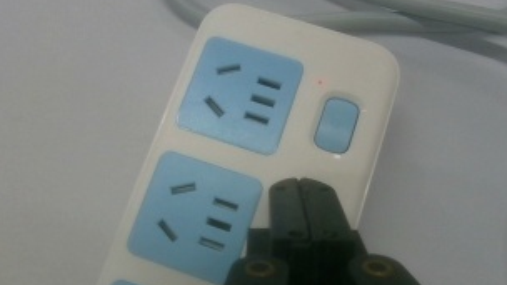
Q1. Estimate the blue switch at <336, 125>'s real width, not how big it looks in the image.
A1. 1.1cm.

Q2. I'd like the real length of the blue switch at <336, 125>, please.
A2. 1.8cm.

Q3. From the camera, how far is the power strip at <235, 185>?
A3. 11.2cm.

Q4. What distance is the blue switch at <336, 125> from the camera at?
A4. 11.5cm.

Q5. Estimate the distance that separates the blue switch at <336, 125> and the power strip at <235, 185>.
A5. 3.7cm.

